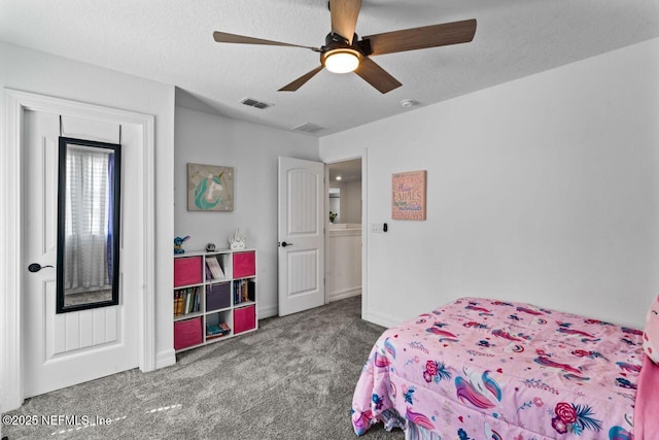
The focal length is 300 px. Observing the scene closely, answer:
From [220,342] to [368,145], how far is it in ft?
9.21

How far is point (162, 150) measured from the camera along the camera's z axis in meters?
2.66

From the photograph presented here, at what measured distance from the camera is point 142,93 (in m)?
2.55

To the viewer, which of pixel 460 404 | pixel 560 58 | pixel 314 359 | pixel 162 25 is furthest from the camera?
pixel 314 359

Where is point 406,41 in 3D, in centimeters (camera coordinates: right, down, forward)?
(38, -89, 151)

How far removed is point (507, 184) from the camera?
8.55 feet

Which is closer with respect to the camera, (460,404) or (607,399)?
(607,399)

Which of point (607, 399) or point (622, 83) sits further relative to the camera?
point (622, 83)

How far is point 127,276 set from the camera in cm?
254

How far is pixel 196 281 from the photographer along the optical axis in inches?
119

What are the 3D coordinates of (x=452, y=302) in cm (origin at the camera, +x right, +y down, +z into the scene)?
(110, 74, 269)

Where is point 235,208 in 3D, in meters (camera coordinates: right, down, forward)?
(-1.15, -0.14, 3.66)

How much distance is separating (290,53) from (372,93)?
0.96 metres

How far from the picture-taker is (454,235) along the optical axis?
2.95 metres

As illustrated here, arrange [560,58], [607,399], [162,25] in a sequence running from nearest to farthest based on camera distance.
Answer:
[607,399]
[162,25]
[560,58]

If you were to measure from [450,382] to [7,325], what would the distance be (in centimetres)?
284

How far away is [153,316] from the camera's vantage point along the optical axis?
2.59 metres

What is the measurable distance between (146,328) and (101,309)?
373 millimetres

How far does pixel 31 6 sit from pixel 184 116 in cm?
158

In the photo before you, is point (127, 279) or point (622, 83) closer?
point (622, 83)

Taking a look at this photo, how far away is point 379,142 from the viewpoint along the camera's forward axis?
11.9 feet

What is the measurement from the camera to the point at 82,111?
2301 millimetres

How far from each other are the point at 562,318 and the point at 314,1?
2606 millimetres
